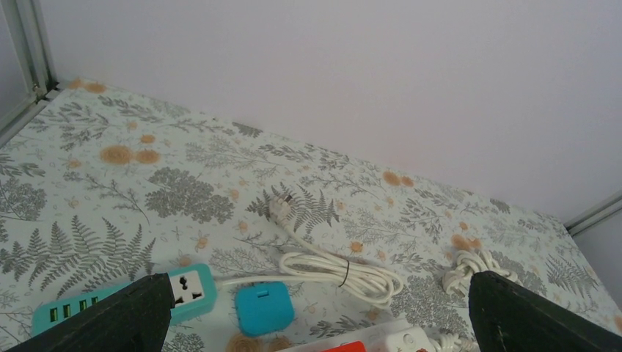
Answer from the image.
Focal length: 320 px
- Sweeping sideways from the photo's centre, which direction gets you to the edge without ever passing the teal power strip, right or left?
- right
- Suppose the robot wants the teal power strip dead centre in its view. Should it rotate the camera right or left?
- left
